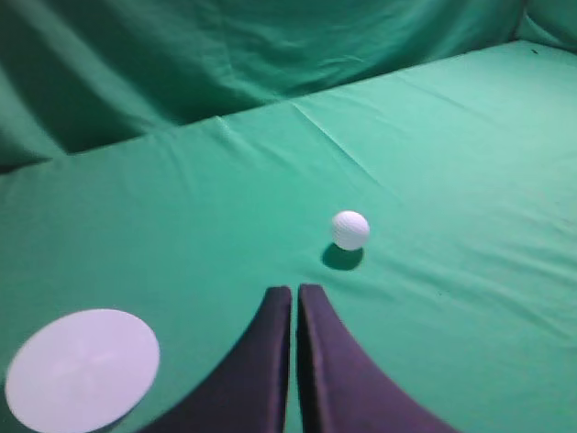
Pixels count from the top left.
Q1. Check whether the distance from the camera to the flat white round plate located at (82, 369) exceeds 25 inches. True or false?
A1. false

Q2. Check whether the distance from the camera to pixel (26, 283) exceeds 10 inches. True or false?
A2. true

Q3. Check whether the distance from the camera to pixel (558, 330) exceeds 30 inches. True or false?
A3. false

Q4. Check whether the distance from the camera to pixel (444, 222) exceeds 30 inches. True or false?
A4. false

